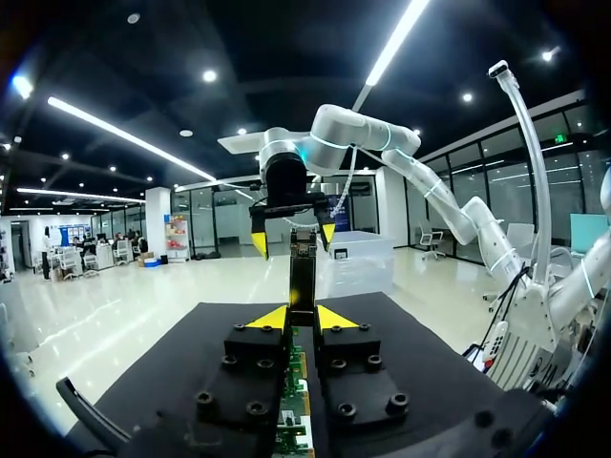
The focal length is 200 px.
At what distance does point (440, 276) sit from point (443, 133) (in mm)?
2837

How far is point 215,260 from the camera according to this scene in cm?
525.7

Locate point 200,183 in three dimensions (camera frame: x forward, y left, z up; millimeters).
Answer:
(5500, 3344, 1511)

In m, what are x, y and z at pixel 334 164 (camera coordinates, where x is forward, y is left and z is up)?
(0.468, -0.066, 0.165)

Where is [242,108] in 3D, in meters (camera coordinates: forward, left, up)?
(2.483, 0.980, 1.856)

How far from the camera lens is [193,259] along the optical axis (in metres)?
5.221

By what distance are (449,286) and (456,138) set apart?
3.139m

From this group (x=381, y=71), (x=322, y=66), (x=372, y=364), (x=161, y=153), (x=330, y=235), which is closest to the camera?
(x=372, y=364)

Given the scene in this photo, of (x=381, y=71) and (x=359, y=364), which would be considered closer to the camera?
(x=359, y=364)

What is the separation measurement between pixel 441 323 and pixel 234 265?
442.6 cm

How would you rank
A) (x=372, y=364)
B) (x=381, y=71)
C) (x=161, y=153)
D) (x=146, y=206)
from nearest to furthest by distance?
(x=372, y=364) → (x=381, y=71) → (x=161, y=153) → (x=146, y=206)

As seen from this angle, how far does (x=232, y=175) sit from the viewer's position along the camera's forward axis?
18.611 feet

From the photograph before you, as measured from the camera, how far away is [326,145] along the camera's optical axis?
0.429m

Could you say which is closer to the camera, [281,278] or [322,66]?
[322,66]

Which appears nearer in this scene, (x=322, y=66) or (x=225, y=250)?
(x=322, y=66)

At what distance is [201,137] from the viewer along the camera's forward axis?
122.98 inches

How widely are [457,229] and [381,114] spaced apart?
10.002ft

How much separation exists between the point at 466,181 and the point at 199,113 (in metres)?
5.409

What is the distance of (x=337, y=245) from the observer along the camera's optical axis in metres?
2.375

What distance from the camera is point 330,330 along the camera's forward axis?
0.084 m

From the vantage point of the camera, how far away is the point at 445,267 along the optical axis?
11.095 ft

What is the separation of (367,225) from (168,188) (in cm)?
644.4

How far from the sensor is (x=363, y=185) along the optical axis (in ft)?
18.651
